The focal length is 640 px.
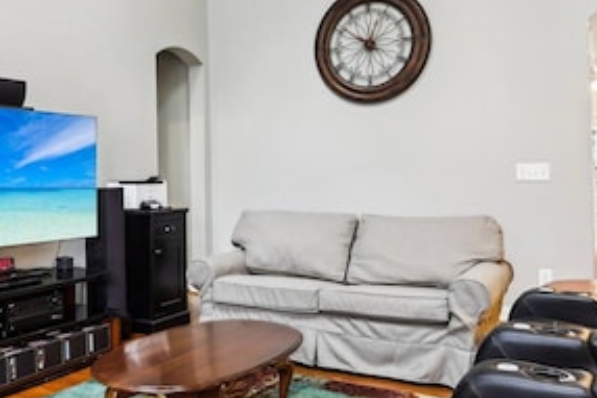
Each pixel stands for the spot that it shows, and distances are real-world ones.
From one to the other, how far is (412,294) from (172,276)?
176 cm

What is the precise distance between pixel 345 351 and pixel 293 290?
0.45 m

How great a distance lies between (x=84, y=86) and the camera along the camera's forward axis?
4483 millimetres

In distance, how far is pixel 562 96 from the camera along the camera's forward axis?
4.73m

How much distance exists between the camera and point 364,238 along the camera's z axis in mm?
4485

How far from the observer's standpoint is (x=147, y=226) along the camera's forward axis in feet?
14.4

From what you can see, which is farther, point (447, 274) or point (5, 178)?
point (447, 274)

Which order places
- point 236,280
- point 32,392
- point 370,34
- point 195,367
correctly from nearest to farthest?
point 195,367, point 32,392, point 236,280, point 370,34

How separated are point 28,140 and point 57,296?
97 centimetres

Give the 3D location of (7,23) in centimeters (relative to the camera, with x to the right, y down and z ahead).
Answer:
(-187, -114, 382)

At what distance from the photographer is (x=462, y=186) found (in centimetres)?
502

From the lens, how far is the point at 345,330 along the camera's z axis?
3864 millimetres

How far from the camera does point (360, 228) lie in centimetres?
459

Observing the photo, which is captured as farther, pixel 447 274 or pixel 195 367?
pixel 447 274

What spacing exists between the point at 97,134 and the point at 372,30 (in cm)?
232

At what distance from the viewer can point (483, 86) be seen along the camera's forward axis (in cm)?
492

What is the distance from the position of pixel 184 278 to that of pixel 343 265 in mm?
1267

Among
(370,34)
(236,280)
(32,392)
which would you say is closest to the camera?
(32,392)

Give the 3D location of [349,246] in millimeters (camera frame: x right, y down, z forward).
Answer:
(313, 321, 4507)

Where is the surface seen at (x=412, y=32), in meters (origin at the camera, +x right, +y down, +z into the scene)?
(0.82, -1.27, 5.07)

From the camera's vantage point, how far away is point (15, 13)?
12.8 ft

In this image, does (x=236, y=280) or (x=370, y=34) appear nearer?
(x=236, y=280)

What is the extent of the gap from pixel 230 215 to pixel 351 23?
1942 millimetres
